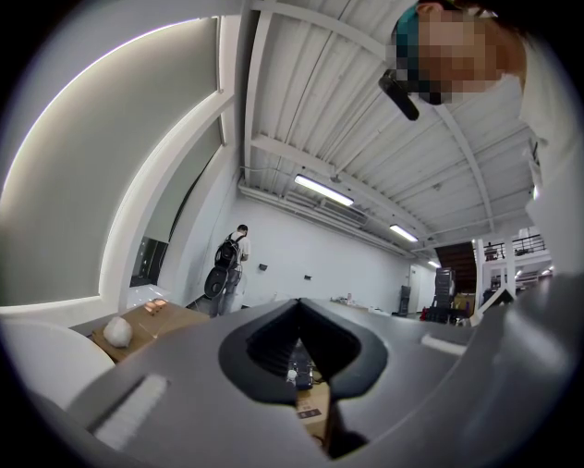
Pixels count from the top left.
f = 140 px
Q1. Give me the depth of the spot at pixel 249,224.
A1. 3024 mm

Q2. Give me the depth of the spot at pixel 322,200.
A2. 2905 mm

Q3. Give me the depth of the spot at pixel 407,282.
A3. 4084 mm

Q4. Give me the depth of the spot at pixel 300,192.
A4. 3034 mm

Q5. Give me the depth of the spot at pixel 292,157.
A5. 1886 mm

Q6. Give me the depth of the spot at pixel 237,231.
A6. 2109 mm

